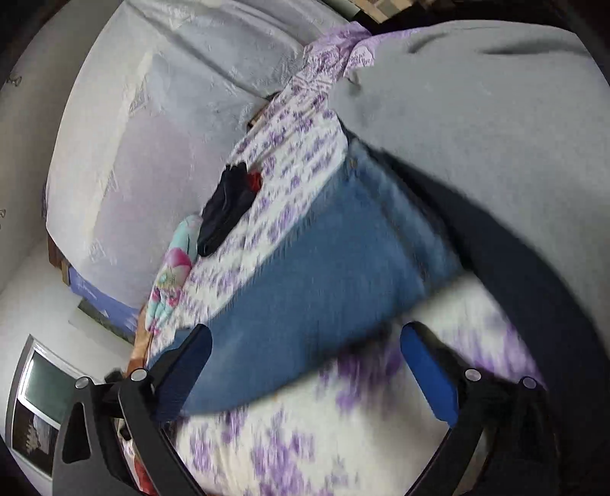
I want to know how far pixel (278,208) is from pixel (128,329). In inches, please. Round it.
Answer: roughly 75 inches
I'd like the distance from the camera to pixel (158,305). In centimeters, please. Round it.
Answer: That's 78 centimeters.
